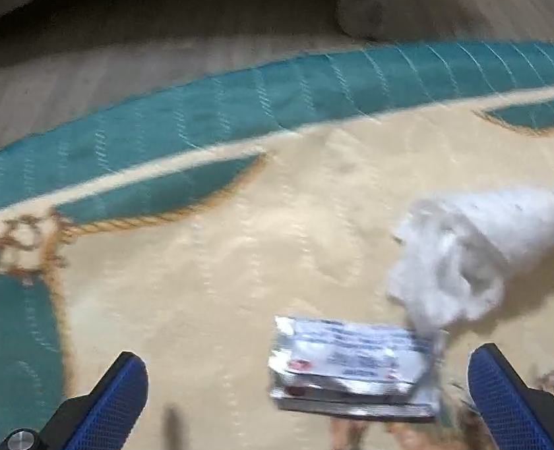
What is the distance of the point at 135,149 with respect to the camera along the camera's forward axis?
6.55 inches

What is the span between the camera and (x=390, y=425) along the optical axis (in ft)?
0.397

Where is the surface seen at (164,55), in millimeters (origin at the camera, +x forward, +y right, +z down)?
(573, -176, -261)

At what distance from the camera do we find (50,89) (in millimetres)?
560

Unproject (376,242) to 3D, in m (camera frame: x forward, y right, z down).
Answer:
(0.152, 0.038, 0.006)

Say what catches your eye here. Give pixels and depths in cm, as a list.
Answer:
- small printed sachet (356, 366): 12.1 cm

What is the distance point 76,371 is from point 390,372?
112 millimetres

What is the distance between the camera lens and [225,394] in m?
0.128

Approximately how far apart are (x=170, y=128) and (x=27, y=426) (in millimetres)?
137

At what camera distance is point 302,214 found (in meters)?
0.157

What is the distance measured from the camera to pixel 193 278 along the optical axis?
0.482ft

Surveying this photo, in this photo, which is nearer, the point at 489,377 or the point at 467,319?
the point at 489,377

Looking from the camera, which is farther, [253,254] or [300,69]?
[300,69]

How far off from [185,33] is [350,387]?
628 millimetres

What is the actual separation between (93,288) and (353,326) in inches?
3.86

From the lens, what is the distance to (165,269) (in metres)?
0.148

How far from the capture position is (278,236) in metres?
0.153

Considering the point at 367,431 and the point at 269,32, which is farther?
the point at 269,32
